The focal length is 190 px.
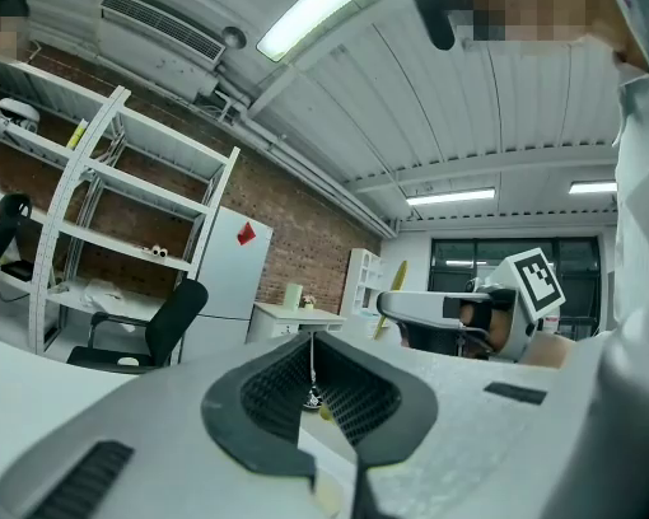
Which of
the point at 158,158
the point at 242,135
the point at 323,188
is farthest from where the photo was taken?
the point at 323,188

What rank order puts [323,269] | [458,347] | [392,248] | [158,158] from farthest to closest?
[392,248] > [323,269] > [158,158] > [458,347]

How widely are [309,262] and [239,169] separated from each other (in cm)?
164.3

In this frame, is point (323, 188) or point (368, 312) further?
point (368, 312)

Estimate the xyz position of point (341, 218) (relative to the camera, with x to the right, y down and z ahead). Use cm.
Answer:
(32.2, -75.7, 347.0)

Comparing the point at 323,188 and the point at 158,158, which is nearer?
the point at 158,158

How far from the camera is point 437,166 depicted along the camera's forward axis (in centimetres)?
215.9

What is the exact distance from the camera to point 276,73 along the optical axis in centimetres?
131.0

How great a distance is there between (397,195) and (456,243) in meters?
1.859

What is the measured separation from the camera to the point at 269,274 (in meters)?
2.405

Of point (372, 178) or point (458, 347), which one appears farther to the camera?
point (372, 178)

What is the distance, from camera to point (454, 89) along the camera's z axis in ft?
3.788

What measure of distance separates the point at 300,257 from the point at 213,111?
219.2 cm

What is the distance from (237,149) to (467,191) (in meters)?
2.673

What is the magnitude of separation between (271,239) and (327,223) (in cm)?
113.3

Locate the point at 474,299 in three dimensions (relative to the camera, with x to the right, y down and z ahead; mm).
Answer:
(138, 40, 156)

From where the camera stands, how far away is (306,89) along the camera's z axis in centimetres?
149.9

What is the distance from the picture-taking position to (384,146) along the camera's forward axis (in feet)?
7.065

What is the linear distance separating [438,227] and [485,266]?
1285mm

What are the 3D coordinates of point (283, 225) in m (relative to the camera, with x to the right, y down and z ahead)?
(-0.556, -0.452, 2.513)

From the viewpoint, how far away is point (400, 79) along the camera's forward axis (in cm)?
122.3

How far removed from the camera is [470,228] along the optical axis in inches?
132.61

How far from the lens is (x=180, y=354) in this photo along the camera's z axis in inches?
45.82
